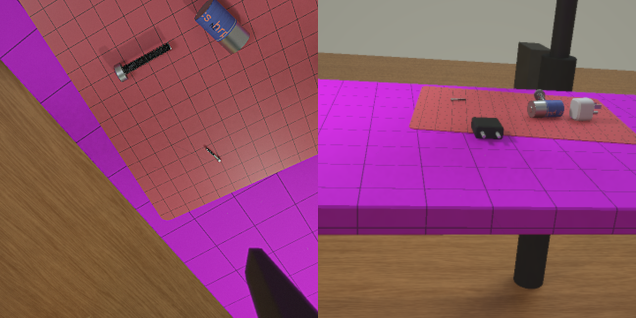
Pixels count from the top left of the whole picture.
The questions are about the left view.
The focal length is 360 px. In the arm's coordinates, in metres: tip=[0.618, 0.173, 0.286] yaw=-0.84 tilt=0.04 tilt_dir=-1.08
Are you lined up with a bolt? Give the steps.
Bolt: pixel (139, 62)
Where the gripper would land: (119, 48)
Gap right in the picture ≈ 0.020 m
Gap up in the picture ≈ -0.011 m
Picture right, in the arm's axes = (cos(yaw), sin(yaw)) = (cos(-0.84), sin(-0.84)) = (0.667, -0.745)
Picture up, in the arm's axes = (-sin(yaw), cos(yaw)) = (0.745, 0.667)
Move = gap right × picture right + gap up × picture up = 0.020 × (0.667, -0.745) + (-0.011) × (0.745, 0.667) = (0.005, -0.022) m
New position = tip + move = (0.618, 0.173) + (0.005, -0.022) = (0.623, 0.151) m
Length of the move = √(0.005² + (-0.022)²) = 0.023 m
Lined up (within 0.02 m)? 0.023 ≥ 0.02, so no
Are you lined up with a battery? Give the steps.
Battery: pixel (222, 26)
Where the gripper would land: (119, 48)
Gap right in the picture ≈ 0.096 m
Gap up in the picture ≈ 0.024 m
Picture right, in the arm's axes = (cos(yaw), sin(yaw)) = (cos(-0.84), sin(-0.84)) = (0.667, -0.745)
Picture up, in the arm's axes = (-sin(yaw), cos(yaw)) = (0.745, 0.667)
Move = gap right × picture right + gap up × picture up = 0.096 × (0.667, -0.745) + 0.024 × (0.745, 0.667) = (0.082, -0.056) m
New position = tip + move = (0.618, 0.173) + (0.082, -0.056) = (0.700, 0.117) m
Length of the move = √(0.082² + (-0.056)²) = 0.099 m
Lined up (within 0.02 m)? 0.099 ≥ 0.02, so no
